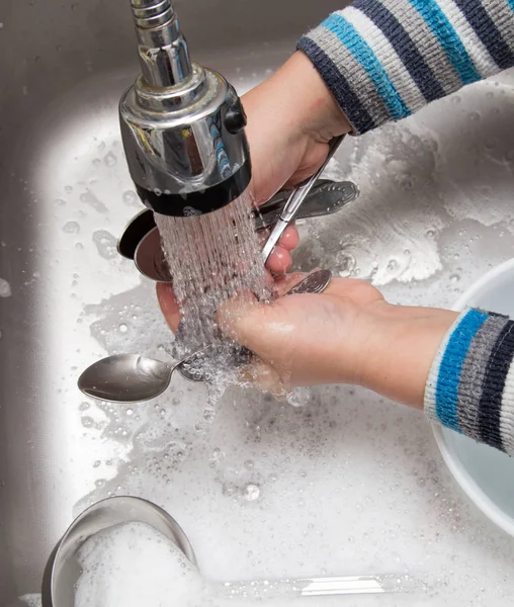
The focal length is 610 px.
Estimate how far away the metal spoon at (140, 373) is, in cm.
52.1
